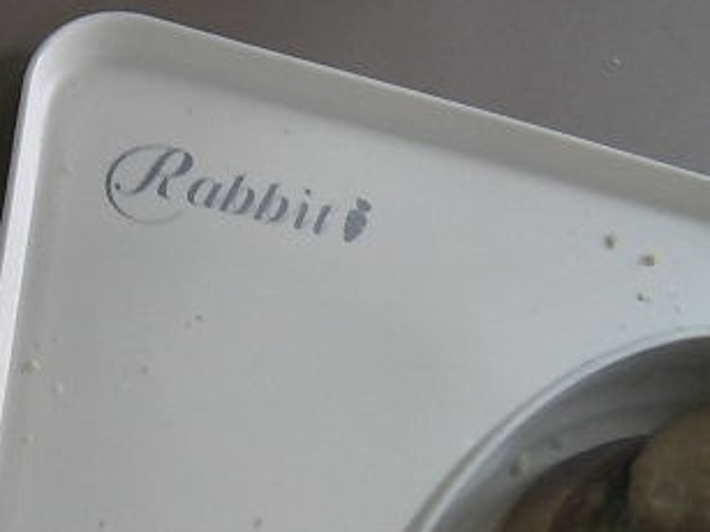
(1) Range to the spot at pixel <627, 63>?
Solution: approx. 17.5 in
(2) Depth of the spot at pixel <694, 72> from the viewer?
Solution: approx. 18.1 in
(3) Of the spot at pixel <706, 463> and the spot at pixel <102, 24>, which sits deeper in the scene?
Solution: the spot at pixel <102, 24>
